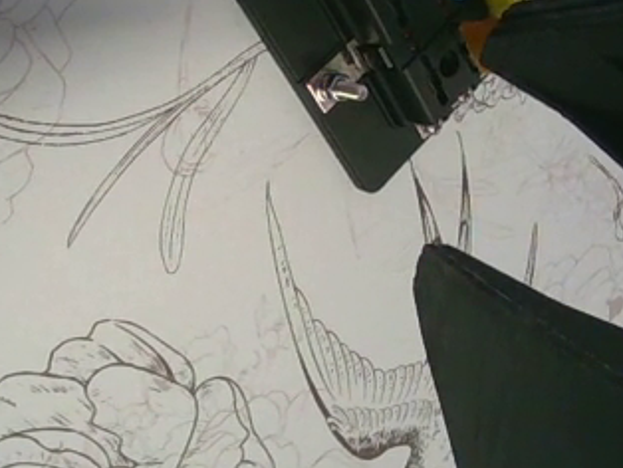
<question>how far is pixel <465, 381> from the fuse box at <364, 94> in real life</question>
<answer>12.4 cm</answer>
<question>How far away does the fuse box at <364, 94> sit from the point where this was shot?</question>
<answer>23.5 cm</answer>
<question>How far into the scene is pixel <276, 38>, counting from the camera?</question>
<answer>21.7 cm</answer>
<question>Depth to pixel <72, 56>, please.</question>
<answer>18.7 cm</answer>
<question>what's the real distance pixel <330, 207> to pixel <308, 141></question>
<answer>2.5 cm</answer>
